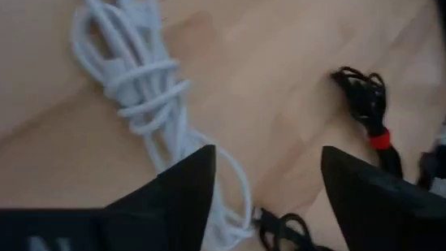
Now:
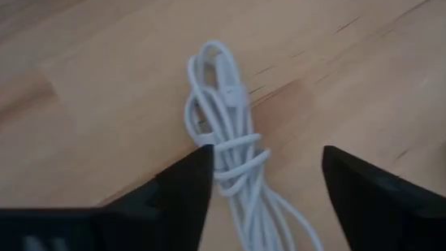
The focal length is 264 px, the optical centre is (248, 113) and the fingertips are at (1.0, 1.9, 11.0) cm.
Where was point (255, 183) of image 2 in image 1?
[181, 113]
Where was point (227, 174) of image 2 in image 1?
[144, 107]
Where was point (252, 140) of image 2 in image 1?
[171, 64]
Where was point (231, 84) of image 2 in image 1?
out of view
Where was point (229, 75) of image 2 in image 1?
out of view
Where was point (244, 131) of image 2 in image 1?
[160, 56]
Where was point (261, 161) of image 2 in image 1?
[185, 88]
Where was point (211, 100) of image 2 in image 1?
[115, 19]
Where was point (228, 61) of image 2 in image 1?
out of view
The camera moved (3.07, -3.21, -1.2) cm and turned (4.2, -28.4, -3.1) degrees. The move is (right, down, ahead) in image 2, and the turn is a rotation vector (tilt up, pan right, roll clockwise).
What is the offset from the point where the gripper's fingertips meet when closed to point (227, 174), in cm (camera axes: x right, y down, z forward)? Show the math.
In image 1: (144, 107)
Lens distortion: small
Without the rotation = (144, 107) rotated by (-4.2, 28.4, 3.1) degrees = (280, 125)
Parallax in x = 280 - 227 = 53 px
Pixels from centre = 280 - 248 = 32 px
Depth = (focal length * move right - pixels from centre * move ahead) / parallax = (264 * 3.07 - 32 * (-1.2)) / 53 = (810.48 - (-38.4)) / 53 = 848.88 / 53 = 16.0 cm
Right of the camera = (x - centre x) * depth / focal length = (227 - 248) * 16.0 / 264 = -1.3 cm
Down from the camera = (y - centre y) * depth / focal length = (174 - 113) * 16.0 / 264 = 3.7 cm
From the fingertips = (right, down, depth) - fingertips = (-1.3, 3.7, 16.0) - (1.0, 1.9, 11.0) = (-2.3, 1.8, 5.0) cm
Between the fingers? no
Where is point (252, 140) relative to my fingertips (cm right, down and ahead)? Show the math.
In image 1: (171, 64)
Lens distortion: small
Without the rotation = (171, 64) rotated by (-4.2, 28.4, 3.1) degrees = (307, 84)
Parallax in y = 84 - 140 = -56 px
Pixels from centre = 84 - 113 = -29 px
Depth = (focal length * move down - pixels from centre * move ahead) / parallax = (264 * (-3.21) - (-29) * (-1.2)) / (-56) = (-847.44 - 34.8) / (-56) = -882.24 / (-56) = 15.8 cm
Right of the camera = (x - centre x) * depth / focal length = (252 - 248) * 15.8 / 264 = 0.2 cm
Down from the camera = (y - centre y) * depth / focal length = (140 - 113) * 15.8 / 264 = 1.6 cm
From the fingertips = (right, down, depth) - fingertips = (0.2, 1.6, 15.8) - (1.0, 1.9, 11.0) = (-0.8, -0.3, 4.8) cm
Between the fingers? no
